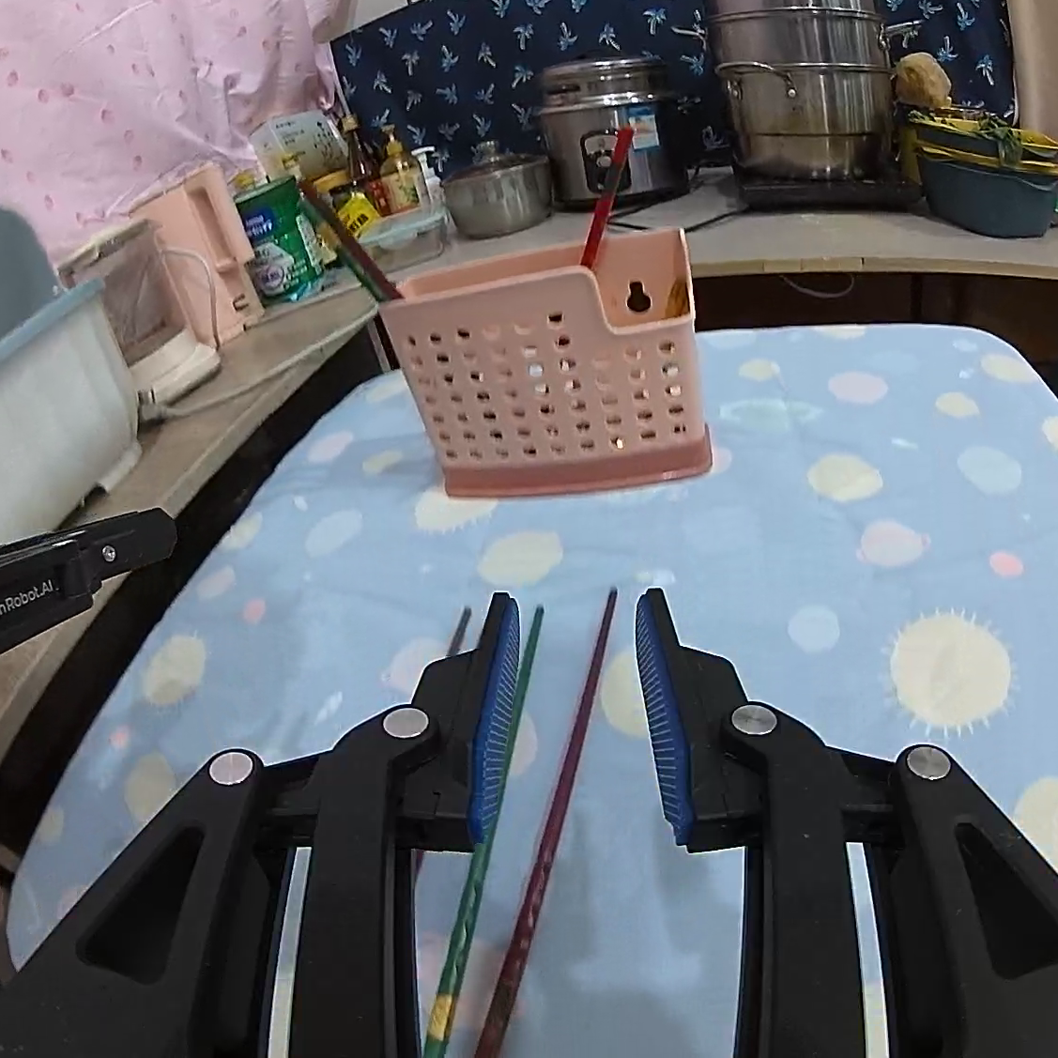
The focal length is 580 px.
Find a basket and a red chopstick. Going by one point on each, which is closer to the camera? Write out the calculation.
Basket: pixel (554, 377), depth: about 33.5 cm
Red chopstick: pixel (517, 954), depth: about 15.9 cm
Depths: 15.9 < 33.5
Closer to the camera: red chopstick
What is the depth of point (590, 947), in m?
0.16
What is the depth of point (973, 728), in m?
0.19
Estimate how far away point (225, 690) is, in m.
0.29
